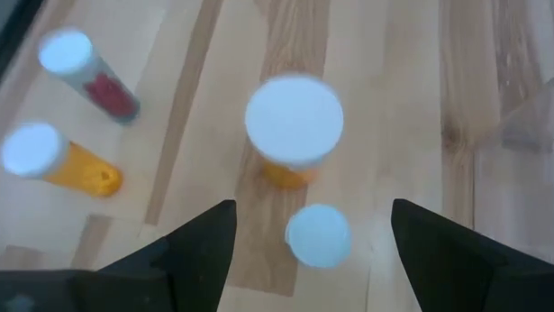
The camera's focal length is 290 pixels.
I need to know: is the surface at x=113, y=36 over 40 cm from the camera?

no

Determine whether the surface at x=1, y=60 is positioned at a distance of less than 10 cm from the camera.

no

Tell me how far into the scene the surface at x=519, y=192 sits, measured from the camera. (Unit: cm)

19.2

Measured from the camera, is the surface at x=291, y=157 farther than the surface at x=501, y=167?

no

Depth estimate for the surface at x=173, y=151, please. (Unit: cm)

19.9

